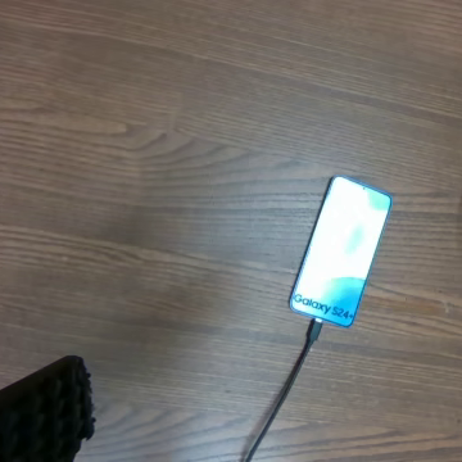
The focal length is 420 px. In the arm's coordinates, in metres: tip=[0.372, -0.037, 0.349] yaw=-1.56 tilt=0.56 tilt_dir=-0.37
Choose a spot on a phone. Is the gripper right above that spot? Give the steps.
Phone: pixel (350, 222)
Spot straight below the gripper: (212, 283)
Gap right in the picture ≈ 0.150 m
Gap up in the picture ≈ 0.068 m
Picture right, in the arm's axes = (cos(yaw), sin(yaw)) = (cos(-1.56), sin(-1.56)) = (0.011, -1.000)
Picture up, in the arm's axes = (-sin(yaw), cos(yaw)) = (1.000, 0.011)
Move = gap right × picture right + gap up × picture up = 0.150 × (0.011, -1.000) + 0.068 × (1.000, 0.011) = (0.070, -0.149) m
Target = tip + move = (0.372, -0.037) + (0.070, -0.149) = (0.442, -0.186) m
Distance to move = √(0.070² + (-0.149)²) = 0.165 m
Lined up (within 0.02 m)? 0.165 ≥ 0.02, so no
